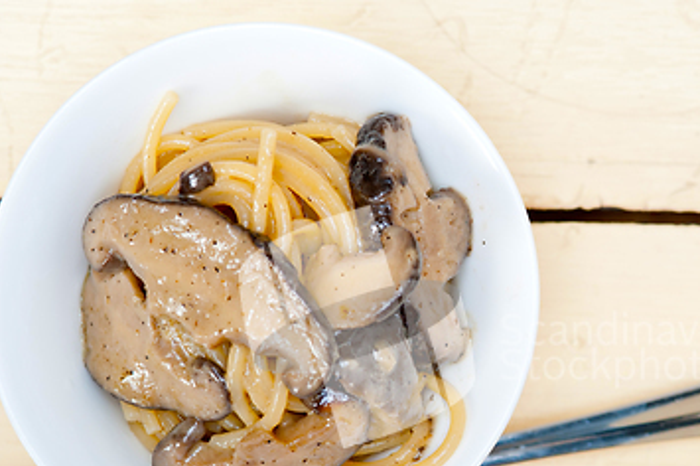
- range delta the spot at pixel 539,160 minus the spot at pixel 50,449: 5.1 centimetres
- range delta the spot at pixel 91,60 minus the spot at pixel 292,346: 4.6 centimetres
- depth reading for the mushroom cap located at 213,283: 21.0 centimetres
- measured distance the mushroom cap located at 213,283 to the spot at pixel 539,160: 10.1 centimetres
